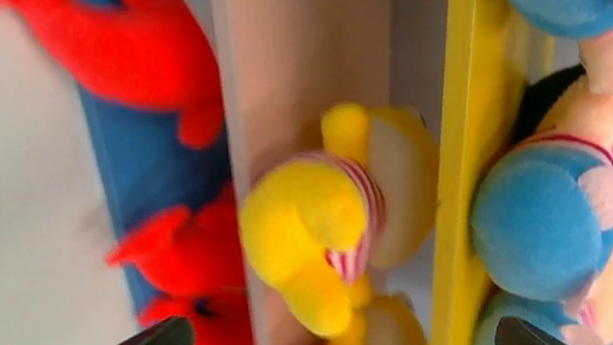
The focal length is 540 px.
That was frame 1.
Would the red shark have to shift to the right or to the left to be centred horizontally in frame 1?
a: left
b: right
b
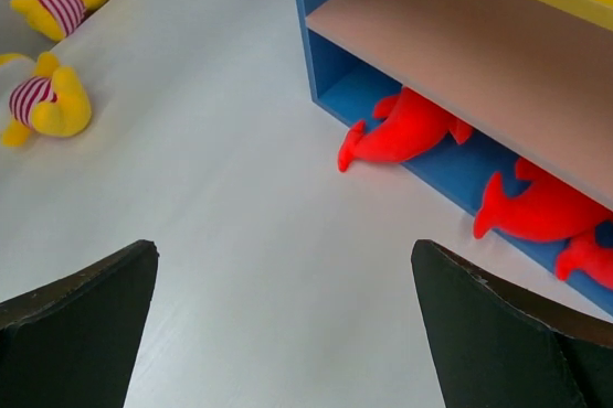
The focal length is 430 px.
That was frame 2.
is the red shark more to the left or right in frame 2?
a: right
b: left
a
